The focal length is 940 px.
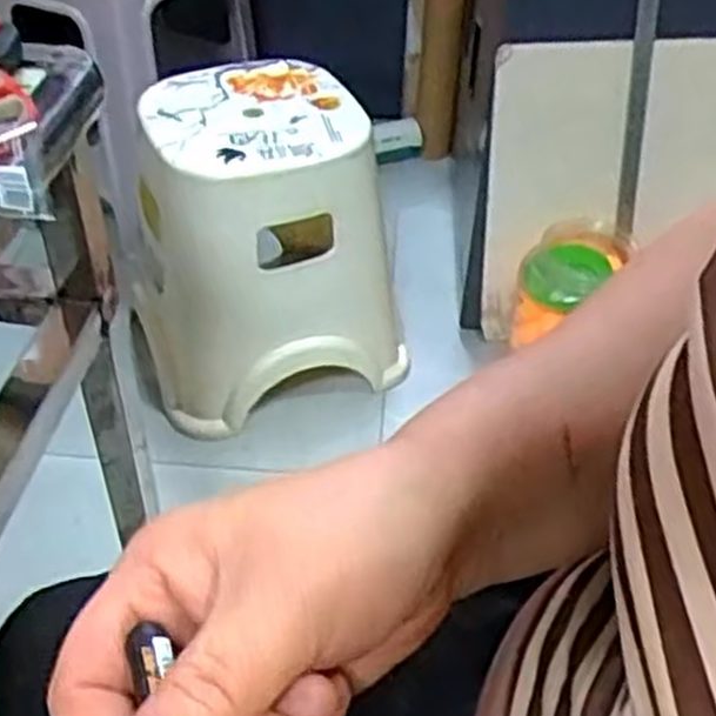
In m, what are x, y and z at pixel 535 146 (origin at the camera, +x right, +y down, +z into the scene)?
(0.225, -0.269, 1.198)

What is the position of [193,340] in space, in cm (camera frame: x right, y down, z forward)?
(-21.9, -2.4, 124.6)

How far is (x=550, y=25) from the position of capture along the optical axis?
125.4cm

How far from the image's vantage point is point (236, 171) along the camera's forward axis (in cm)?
104.5

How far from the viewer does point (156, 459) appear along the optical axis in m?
1.194

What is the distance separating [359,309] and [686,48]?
486mm

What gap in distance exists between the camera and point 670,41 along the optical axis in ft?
3.437

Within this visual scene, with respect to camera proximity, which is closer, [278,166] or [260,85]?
[278,166]

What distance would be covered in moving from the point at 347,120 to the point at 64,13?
513 mm

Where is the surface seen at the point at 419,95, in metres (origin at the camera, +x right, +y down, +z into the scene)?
(0.110, -0.472, 1.691)

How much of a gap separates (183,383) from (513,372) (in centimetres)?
101.5

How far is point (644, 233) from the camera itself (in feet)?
3.993

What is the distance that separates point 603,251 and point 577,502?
98.6cm

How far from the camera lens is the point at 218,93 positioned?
46.39 inches

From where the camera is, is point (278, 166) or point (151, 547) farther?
point (278, 166)

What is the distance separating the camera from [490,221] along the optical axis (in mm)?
1250

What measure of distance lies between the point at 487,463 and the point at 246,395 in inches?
37.92

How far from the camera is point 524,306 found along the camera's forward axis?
1.196 meters

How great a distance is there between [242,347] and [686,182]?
1.952 ft

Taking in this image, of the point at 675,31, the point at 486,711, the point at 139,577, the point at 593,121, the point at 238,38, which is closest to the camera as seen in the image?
the point at 139,577

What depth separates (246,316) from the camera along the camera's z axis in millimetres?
1156

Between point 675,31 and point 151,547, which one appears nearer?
point 151,547

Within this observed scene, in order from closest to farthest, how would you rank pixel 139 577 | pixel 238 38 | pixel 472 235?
pixel 139 577, pixel 472 235, pixel 238 38
